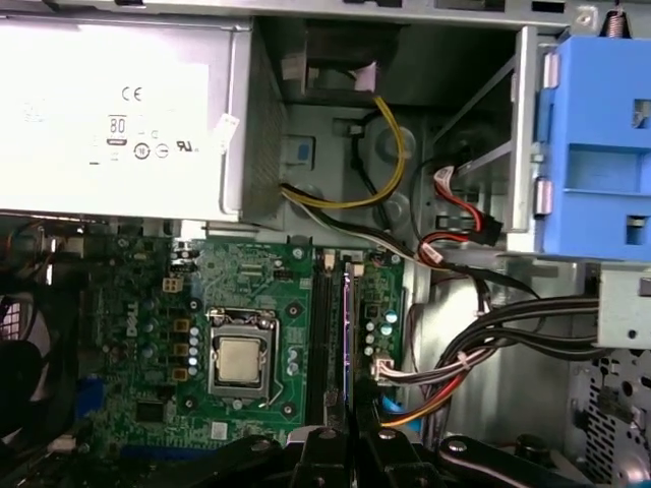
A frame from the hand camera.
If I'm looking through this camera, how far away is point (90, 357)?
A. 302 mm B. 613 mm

A

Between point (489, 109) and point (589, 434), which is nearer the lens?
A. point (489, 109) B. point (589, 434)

A

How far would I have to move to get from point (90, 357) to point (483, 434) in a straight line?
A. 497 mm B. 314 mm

B

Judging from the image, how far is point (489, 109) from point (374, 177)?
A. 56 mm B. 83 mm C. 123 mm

C

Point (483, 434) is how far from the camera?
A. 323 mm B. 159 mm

A

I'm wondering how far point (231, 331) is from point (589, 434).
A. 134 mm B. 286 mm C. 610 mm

B

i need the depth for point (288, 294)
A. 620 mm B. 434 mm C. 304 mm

C

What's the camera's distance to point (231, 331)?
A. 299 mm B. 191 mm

A

